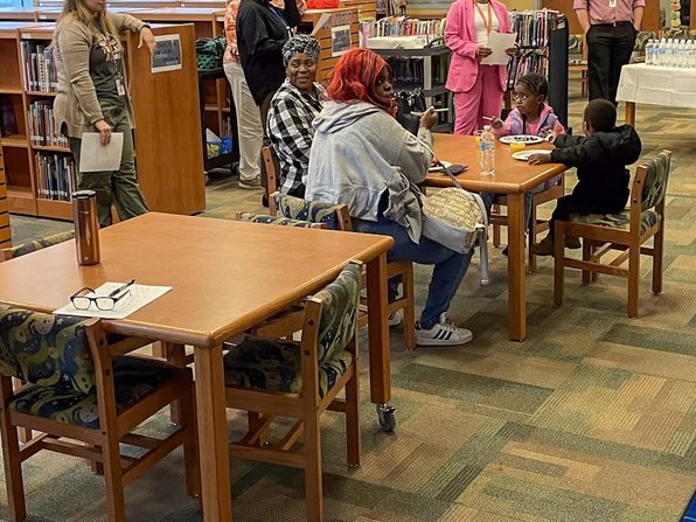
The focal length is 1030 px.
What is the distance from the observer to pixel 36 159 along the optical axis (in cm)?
665

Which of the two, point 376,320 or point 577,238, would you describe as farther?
point 577,238

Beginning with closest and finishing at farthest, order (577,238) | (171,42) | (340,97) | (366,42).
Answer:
1. (340,97)
2. (577,238)
3. (171,42)
4. (366,42)

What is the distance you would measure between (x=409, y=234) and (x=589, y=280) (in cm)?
149

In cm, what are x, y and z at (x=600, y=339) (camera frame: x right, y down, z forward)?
(105, 32, 432)

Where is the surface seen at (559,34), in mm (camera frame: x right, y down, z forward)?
(1800, -1923, 8649)

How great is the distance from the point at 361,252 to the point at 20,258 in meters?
1.05

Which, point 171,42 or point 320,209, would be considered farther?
point 171,42

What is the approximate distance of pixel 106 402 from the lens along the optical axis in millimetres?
2679

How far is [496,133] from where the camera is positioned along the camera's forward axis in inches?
198

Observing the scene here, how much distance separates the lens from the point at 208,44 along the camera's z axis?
7.52 meters

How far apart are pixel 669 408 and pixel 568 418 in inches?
14.8

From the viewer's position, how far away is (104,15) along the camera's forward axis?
4976 mm

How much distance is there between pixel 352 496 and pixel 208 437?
667 millimetres

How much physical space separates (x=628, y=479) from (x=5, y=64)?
500cm

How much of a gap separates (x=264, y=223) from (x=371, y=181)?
460mm

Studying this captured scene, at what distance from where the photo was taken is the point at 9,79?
21.8 feet

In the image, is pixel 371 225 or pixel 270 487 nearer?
pixel 270 487

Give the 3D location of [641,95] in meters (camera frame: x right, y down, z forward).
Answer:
(2.27, -1.28, 7.90)

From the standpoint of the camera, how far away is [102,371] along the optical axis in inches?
104

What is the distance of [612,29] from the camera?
8466 mm

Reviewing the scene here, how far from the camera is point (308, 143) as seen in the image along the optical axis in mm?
4362

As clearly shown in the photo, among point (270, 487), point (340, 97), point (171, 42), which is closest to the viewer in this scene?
point (270, 487)
